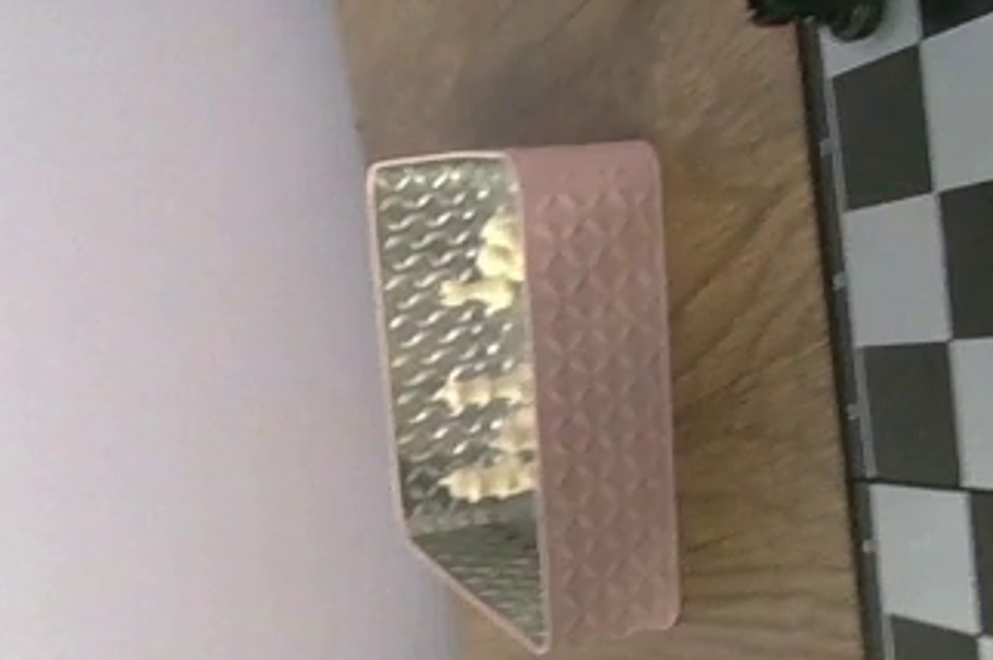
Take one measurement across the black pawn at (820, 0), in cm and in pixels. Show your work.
Real size ≈ 3.1 cm
Opposite edges: (747, 0), (883, 0)
Size in the image = 883 - 747 = 136 px
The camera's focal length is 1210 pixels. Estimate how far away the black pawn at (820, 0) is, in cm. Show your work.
Depth = focal length · real size / size in the image = 1210 · 3.1 / 136 = 27.6 cm
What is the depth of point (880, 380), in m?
0.28
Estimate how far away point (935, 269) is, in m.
0.26
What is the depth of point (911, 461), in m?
0.28
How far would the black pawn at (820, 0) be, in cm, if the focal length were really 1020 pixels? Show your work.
Depth = focal length · real size / size in the image = 1020 · 3.1 / 136 = 23.2 cm
